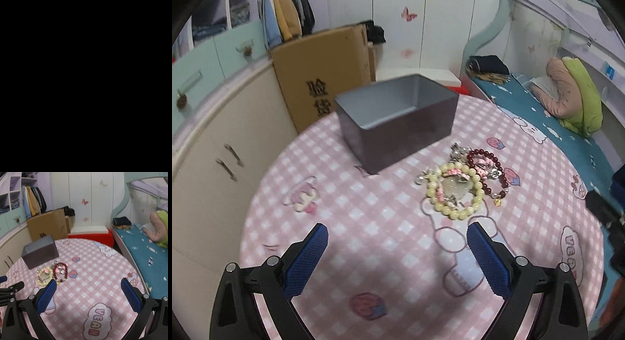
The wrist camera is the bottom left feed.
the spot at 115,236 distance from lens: 1269 millimeters
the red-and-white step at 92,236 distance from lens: 1290 millimeters
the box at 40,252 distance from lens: 261 millimeters
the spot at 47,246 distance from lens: 266 millimeters
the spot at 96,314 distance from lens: 142 millimeters
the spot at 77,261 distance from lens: 285 millimeters
